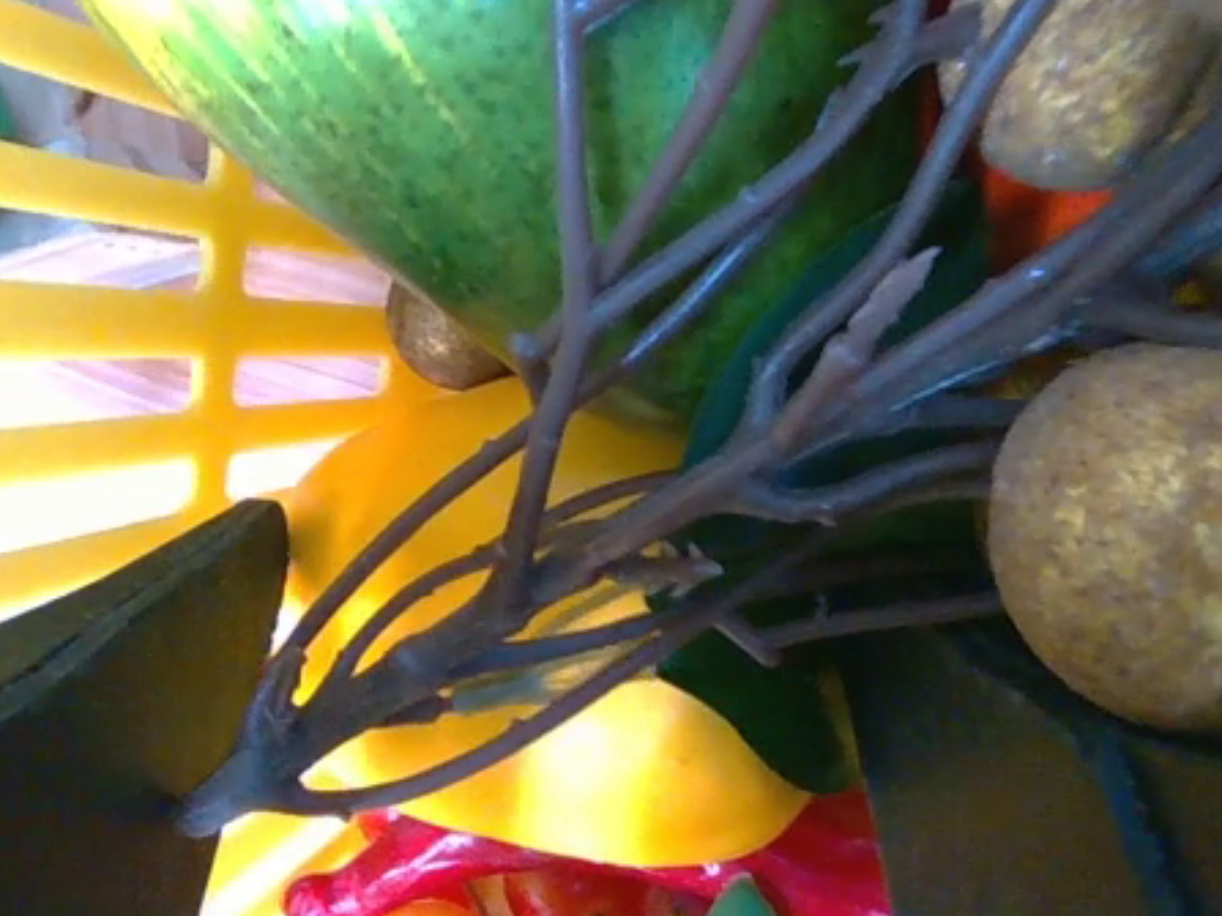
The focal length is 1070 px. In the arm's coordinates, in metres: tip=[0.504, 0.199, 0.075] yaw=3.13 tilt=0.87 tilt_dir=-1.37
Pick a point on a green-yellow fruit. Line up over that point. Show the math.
Green-yellow fruit: at (419, 47)
Spot straight below the gripper: (552, 531)
Offset right in the image ≈ 0.007 m, after correcting for the viewing angle (in raw pixels, the point is left of the landing spot)
Offset up in the image ≈ 0.048 m
Image right, in the arm's axes = (cos(yaw), sin(yaw)) = (cos(3.13), sin(3.13)) = (-1.000, 0.012)
Image up, in the arm's axes = (-sin(yaw), cos(yaw)) = (-0.012, -1.000)
Move = offset right × image right + offset up × image up = 0.007 × (-1.000, 0.012) + 0.048 × (-0.012, -1.000) = (-0.008, -0.048) m
Target = tip + move = (0.504, 0.199) + (-0.008, -0.048) = (0.496, 0.151) m
Length of the move = √((-0.008)² + (-0.048)²) = 0.049 m
Lined up before the move (within 0.02 m)? 0.049 ≥ 0.02, so no
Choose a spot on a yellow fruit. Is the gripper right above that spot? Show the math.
Yellow fruit: at (608, 769)
Spot straight below the gripper: (552, 531)
Offset right in the image ≈ 0.014 m
Offset up in the image ≈ -0.022 m
Image right, in the arm's axes = (cos(yaw), sin(yaw)) = (cos(3.13), sin(3.13)) = (-1.000, 0.012)
Image up, in the arm's axes = (-sin(yaw), cos(yaw)) = (-0.012, -1.000)
Move = offset right × image right + offset up × image up = 0.014 × (-1.000, 0.012) + (-0.022) × (-0.012, -1.000) = (-0.014, 0.022) m
Target = tip + move = (0.504, 0.199) + (-0.014, 0.022) = (0.490, 0.221) m
Length of the move = √((-0.014)² + 0.022²) = 0.026 m
Lined up (within 0.02 m)? 0.026 ≥ 0.02, so no
